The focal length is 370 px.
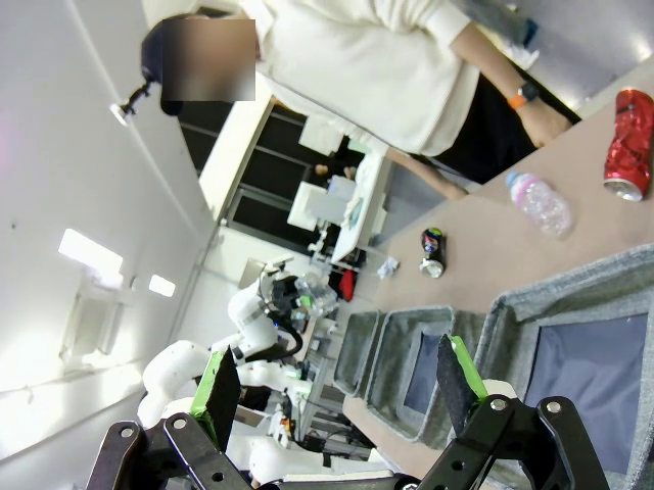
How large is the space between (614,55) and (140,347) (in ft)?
16.610

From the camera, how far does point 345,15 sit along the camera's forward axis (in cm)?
61.9

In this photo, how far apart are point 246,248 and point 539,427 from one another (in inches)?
255.24

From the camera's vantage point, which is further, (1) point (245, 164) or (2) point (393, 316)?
(1) point (245, 164)

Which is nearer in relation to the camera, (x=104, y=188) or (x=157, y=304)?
(x=104, y=188)

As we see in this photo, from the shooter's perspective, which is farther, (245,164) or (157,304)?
(245,164)

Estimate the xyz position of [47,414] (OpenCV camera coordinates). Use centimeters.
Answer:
(-210.8, 123.4, 209.7)

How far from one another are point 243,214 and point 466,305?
6.322m

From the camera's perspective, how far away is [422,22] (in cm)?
59.3

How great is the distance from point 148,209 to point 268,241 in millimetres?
3393

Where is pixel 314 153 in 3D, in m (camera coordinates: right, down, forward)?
(-0.198, -1.919, 7.095)

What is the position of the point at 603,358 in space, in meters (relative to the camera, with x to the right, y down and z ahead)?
(0.289, 0.110, 0.301)

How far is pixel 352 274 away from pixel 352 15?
4.775 metres

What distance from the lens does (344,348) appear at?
110.6cm

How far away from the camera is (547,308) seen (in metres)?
0.386

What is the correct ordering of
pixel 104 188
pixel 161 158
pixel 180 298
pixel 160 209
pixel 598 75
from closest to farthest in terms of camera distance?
1. pixel 598 75
2. pixel 104 188
3. pixel 161 158
4. pixel 160 209
5. pixel 180 298

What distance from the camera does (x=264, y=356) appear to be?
109.9 cm

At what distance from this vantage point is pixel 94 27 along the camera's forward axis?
5.168 ft

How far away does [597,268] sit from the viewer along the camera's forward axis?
27.8 cm

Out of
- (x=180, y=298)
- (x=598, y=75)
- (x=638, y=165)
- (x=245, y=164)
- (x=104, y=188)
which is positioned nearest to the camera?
(x=638, y=165)

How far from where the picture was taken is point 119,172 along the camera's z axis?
2.576 meters

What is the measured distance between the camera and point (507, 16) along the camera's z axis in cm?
189.9

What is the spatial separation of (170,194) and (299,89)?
3424 mm
